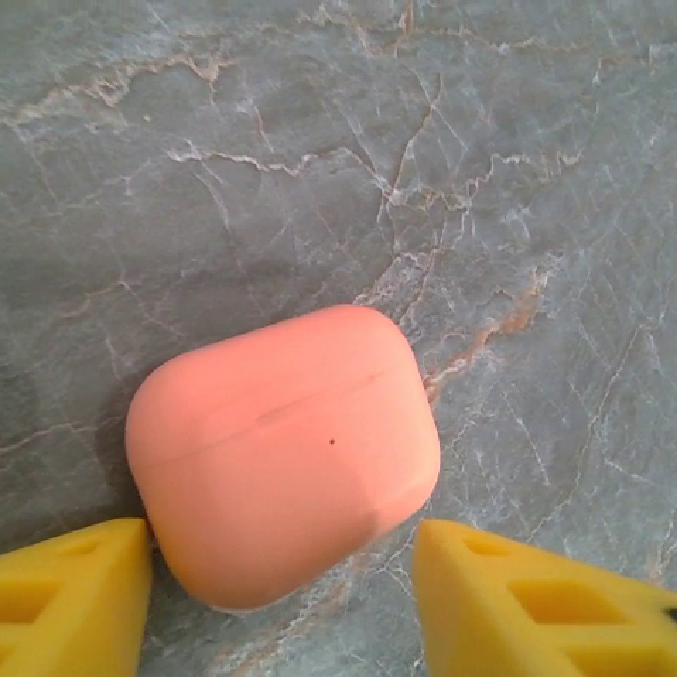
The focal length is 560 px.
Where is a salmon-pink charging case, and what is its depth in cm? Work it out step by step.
Position in the image: (283, 441)
Endpoints: (245, 333), (325, 570)
Size in the image = √((325 − 245)² + (570 − 333)²) = 250 px
True size ≈ 4.3 cm
Distance = focal length × true size ÷ size in the image = 560 × 4.3 ÷ 250 = 9.6 cm
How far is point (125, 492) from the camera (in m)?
0.098
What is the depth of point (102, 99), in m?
0.106
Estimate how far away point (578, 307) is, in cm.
17.6
